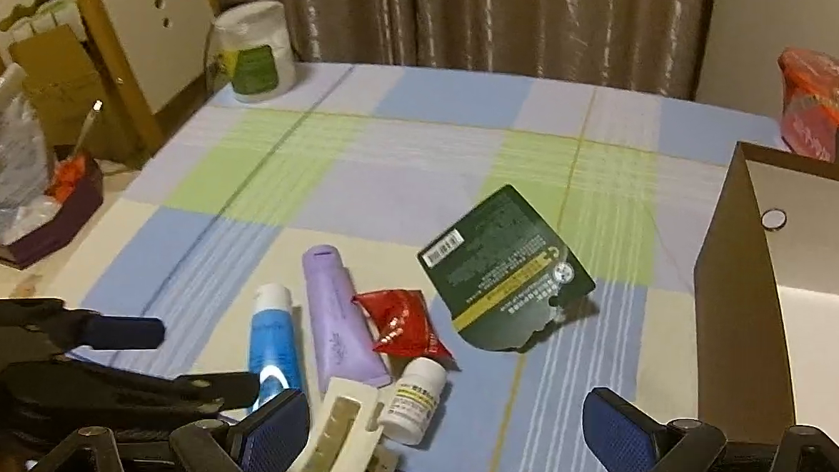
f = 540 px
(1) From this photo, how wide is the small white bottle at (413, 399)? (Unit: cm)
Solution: 2.7 centimeters
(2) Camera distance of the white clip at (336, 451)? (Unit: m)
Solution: 0.278 meters
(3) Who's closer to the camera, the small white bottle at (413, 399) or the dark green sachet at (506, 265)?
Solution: The small white bottle
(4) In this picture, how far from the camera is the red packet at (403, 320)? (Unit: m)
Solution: 0.328 meters
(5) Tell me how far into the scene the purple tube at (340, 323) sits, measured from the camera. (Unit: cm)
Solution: 34.6 centimeters
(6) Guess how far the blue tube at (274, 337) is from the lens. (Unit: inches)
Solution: 13.2 inches
